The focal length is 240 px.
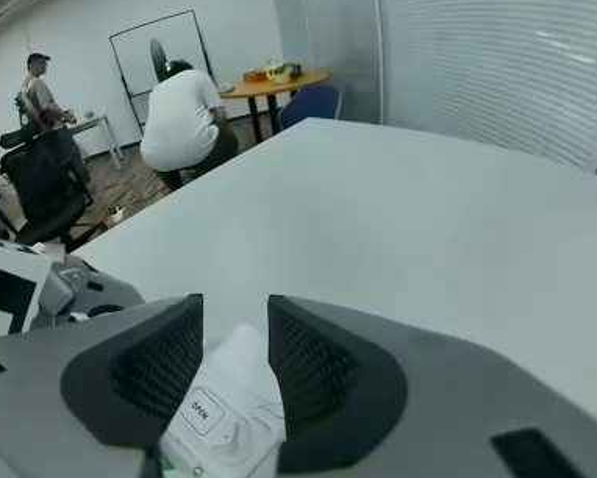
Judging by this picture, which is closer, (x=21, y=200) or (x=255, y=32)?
(x=21, y=200)

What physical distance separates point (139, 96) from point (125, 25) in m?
1.169

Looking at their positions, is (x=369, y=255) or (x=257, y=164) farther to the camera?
(x=257, y=164)

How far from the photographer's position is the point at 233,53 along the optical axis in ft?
9.055

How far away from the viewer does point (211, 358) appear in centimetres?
22.6

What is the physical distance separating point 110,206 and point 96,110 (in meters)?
2.293

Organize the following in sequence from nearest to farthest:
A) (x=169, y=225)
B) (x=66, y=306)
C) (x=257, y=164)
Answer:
(x=66, y=306) < (x=169, y=225) < (x=257, y=164)

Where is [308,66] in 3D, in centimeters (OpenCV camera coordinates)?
(21.3, -193.7, 229.7)

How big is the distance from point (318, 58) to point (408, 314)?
2.560 metres

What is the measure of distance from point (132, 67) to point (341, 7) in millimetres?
3093

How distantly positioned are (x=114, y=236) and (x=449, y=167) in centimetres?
74.4

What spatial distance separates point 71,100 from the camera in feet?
7.472

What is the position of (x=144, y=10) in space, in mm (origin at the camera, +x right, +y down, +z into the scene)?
(-2063, -3288, 1911)

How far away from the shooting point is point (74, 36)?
5.530 ft

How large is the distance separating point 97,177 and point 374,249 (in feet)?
12.043

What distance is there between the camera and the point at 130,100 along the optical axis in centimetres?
263.7

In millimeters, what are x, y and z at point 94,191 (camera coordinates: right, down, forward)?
(-2493, -492, 2190)

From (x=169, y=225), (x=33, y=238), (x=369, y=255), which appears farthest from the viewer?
(x=33, y=238)

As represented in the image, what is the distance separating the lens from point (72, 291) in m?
0.122

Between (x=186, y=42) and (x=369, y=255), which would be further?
(x=186, y=42)

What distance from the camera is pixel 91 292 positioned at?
0.153 metres

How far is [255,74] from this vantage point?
6.139 feet

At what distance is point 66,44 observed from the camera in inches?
66.69
